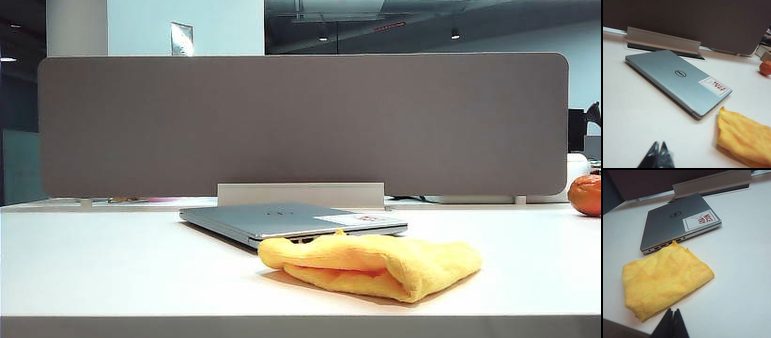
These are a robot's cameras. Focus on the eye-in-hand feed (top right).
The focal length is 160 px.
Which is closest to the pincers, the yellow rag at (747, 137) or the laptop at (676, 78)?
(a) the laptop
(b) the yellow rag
(b)
